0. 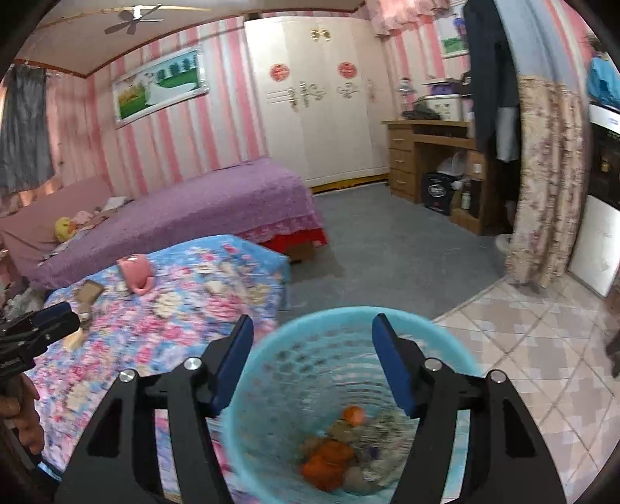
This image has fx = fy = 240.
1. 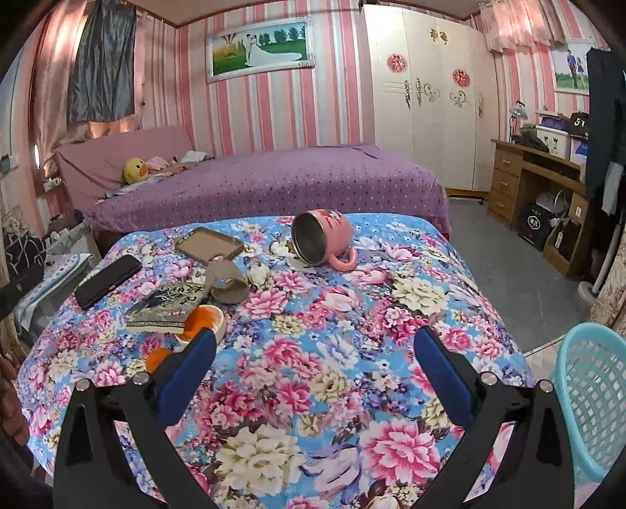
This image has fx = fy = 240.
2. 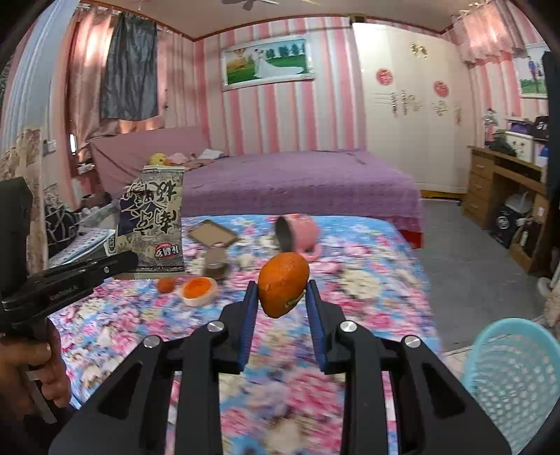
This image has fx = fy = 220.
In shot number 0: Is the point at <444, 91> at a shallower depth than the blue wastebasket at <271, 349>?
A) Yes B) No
B
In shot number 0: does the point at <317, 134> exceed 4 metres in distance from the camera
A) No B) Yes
A
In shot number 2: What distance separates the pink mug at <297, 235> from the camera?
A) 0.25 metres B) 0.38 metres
B
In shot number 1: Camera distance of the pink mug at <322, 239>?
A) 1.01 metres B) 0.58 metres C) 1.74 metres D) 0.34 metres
D
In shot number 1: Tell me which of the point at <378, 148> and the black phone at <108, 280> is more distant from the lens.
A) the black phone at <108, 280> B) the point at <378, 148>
B
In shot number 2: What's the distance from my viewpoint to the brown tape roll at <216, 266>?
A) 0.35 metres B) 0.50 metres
A
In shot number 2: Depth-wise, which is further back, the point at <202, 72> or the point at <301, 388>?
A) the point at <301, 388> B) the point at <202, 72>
B
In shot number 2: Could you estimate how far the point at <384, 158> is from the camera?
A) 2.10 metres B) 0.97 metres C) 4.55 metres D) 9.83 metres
A
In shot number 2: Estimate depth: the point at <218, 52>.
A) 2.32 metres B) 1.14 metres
A
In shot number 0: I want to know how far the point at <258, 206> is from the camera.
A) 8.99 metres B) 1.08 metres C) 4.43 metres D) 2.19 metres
B
